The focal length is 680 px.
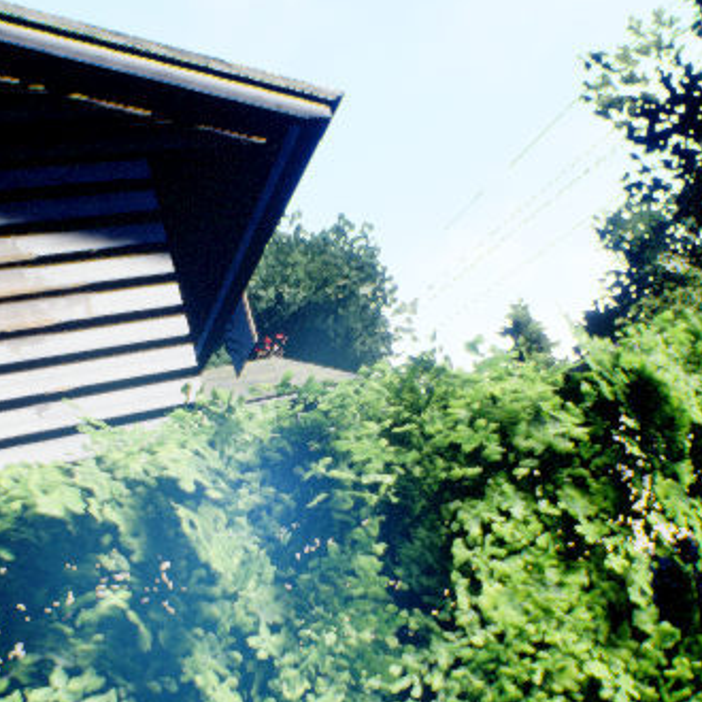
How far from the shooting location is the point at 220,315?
8277 millimetres

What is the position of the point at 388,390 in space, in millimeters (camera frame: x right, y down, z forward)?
(162, 193, 3179)

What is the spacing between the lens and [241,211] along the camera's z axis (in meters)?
6.17

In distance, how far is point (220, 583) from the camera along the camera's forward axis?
2574 millimetres

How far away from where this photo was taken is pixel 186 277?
7.21 metres

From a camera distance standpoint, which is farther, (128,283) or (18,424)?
(128,283)

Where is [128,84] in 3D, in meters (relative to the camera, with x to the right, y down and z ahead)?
(-1.48, -1.74, 4.58)

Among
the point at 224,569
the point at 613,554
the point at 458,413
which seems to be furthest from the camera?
the point at 613,554

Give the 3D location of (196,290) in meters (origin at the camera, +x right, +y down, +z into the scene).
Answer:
(-1.76, -0.66, 7.64)

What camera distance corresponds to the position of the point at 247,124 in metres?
5.13

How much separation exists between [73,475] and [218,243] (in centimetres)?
425

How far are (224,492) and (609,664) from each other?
1.98 meters

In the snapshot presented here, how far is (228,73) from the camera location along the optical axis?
15.3 ft

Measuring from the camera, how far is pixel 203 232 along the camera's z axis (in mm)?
6342

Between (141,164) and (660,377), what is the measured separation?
364 cm

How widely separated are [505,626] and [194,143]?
13.0 feet

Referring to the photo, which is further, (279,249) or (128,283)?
(279,249)

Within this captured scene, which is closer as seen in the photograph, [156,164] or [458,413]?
[458,413]

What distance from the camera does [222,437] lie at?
8.99 feet

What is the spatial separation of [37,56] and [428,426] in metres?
3.48

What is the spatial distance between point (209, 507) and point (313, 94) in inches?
127

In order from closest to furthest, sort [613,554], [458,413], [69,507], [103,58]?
[69,507]
[458,413]
[613,554]
[103,58]

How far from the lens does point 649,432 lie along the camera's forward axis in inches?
136
